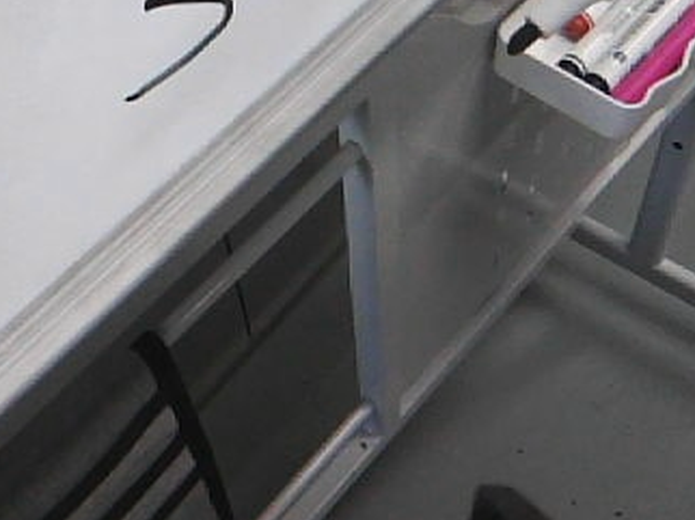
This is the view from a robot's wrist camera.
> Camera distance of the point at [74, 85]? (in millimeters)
318 mm
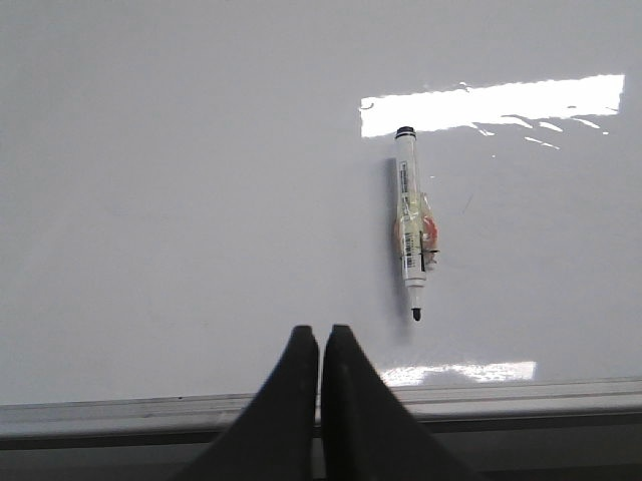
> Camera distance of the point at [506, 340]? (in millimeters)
327 mm
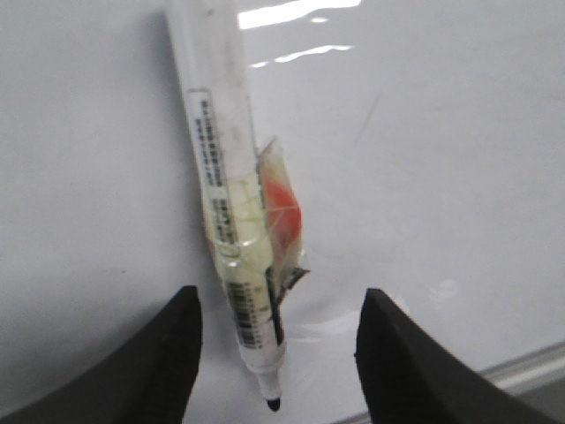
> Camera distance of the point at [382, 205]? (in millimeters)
153 mm
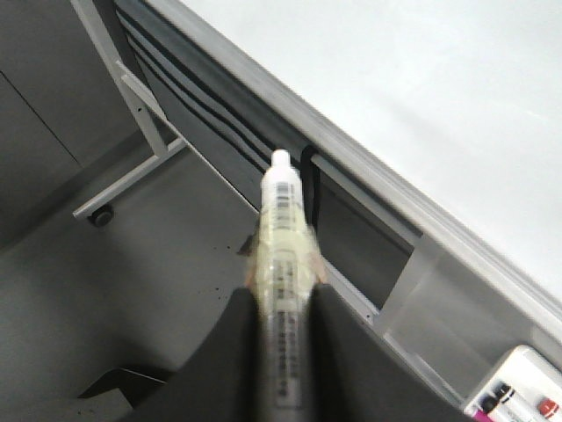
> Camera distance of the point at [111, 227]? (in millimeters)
1220 mm
